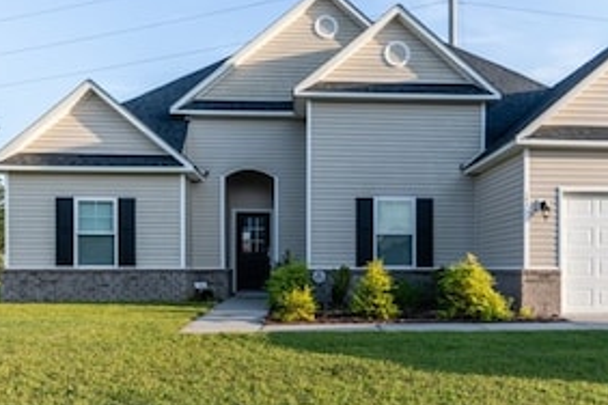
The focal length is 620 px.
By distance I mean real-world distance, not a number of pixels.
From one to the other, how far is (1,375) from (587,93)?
10.3m

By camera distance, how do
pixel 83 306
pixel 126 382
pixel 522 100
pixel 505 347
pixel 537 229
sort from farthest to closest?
pixel 522 100 → pixel 83 306 → pixel 537 229 → pixel 505 347 → pixel 126 382

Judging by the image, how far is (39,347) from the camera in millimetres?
7774

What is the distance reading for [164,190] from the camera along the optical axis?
1499cm

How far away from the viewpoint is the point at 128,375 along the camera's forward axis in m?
6.19

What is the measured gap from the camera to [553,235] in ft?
34.9

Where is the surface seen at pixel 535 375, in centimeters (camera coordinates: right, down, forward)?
(231, 173, 577)

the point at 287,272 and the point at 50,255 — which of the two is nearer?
the point at 287,272

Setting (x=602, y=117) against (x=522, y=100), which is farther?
(x=522, y=100)

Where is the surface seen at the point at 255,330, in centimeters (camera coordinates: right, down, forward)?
(-69, 194, 917)

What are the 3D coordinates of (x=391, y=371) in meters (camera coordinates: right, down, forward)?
(0.91, 1.74, 6.10)

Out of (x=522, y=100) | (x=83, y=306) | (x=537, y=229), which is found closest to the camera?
(x=537, y=229)

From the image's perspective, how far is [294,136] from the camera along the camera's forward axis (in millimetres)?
16041

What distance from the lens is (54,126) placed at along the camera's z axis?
49.7ft

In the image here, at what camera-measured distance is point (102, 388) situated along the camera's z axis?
18.7 feet

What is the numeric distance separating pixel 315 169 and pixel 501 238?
4323mm

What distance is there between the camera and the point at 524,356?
6.70m

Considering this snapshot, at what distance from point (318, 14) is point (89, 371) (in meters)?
12.3

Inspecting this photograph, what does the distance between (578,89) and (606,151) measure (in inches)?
51.3

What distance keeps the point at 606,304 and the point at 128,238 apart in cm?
1053

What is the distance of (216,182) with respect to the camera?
52.5 feet

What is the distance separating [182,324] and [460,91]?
7907 mm

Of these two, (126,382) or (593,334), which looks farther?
(593,334)
